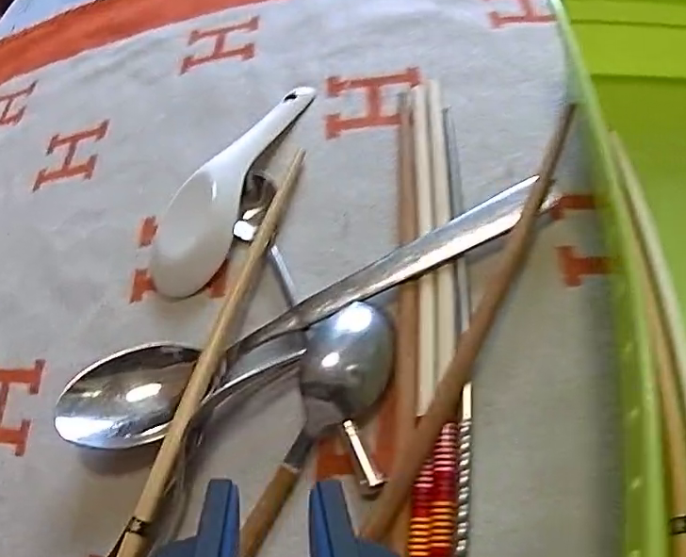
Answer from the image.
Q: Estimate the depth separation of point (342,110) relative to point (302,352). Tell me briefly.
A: That's about 0.060 m.
